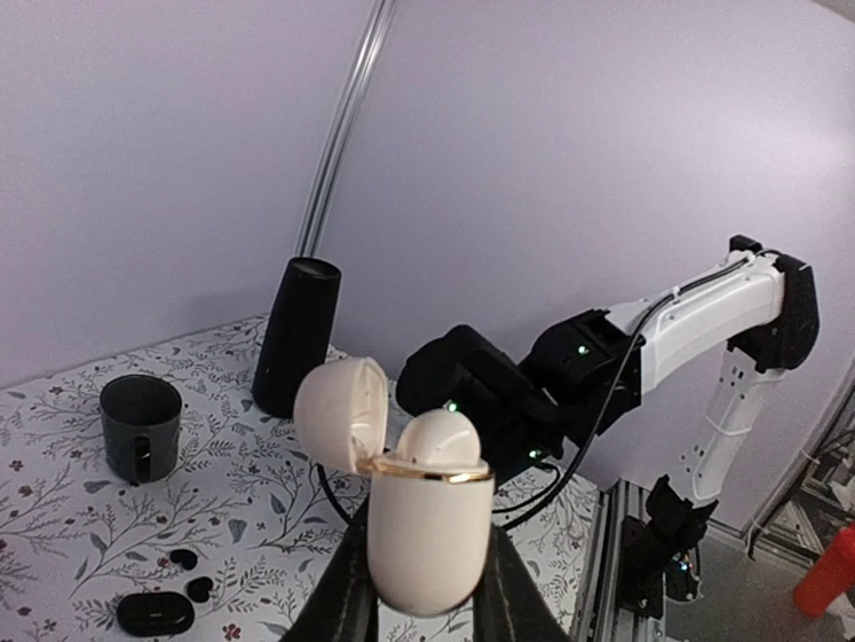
[INFO] the tall black cylinder aperture needed: 8.2cm
[INFO] greater camera distance (the black cup located at (140, 407), the tall black cylinder): The tall black cylinder
[INFO] the black cup located at (140, 407) to the tall black cylinder located at (307, 297) dist: 24.3cm
